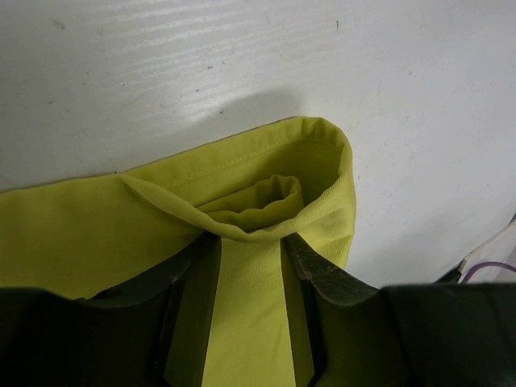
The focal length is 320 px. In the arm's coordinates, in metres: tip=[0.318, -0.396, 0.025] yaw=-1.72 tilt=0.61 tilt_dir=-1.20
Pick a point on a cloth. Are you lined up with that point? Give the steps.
Cloth: pixel (259, 185)
Where the gripper would land, going straight down: (247, 232)
Error right in the picture ≈ 0.009 m
Error up in the picture ≈ 0.021 m
Picture right, in the arm's axes = (cos(yaw), sin(yaw)) = (cos(-1.72), sin(-1.72)) = (-0.149, -0.989)
Picture up, in the arm's axes = (-sin(yaw), cos(yaw)) = (0.989, -0.149)
Move = error right × picture right + error up × picture up = 0.009 × (-0.149, -0.989) + 0.021 × (0.989, -0.149) = (0.019, -0.012) m
Target = tip + move = (0.318, -0.396) + (0.019, -0.012) = (0.337, -0.408) m
Length of the move = √(0.019² + (-0.012)²) = 0.022 m
Lined up (within 0.02 m)? 0.022 ≥ 0.02, so no
